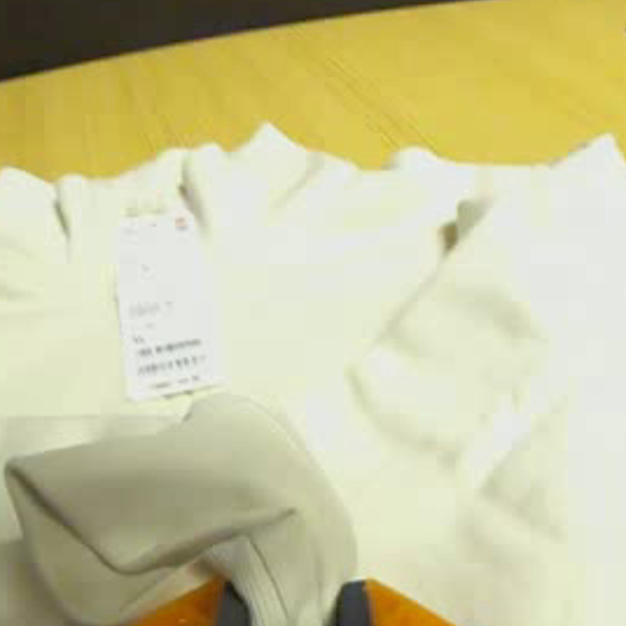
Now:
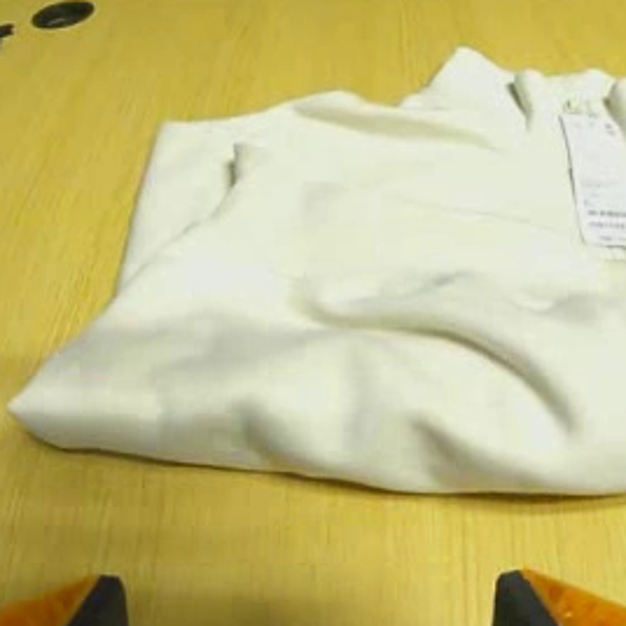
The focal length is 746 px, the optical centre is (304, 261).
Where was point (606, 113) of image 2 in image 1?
[178, 203]
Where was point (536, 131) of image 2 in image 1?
[78, 256]
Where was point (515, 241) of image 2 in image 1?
[7, 439]
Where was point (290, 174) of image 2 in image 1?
out of view
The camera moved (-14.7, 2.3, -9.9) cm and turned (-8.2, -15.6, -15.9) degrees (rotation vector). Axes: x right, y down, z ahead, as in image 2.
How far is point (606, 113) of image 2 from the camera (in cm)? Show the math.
Same point in image 1: (178, 203)
Lens distortion: too large to triangulate
Depth ≈ 44.6 cm
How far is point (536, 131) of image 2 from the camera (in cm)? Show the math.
Same point in image 1: (78, 256)
Lens distortion: too large to triangulate
Depth ≈ 42.6 cm
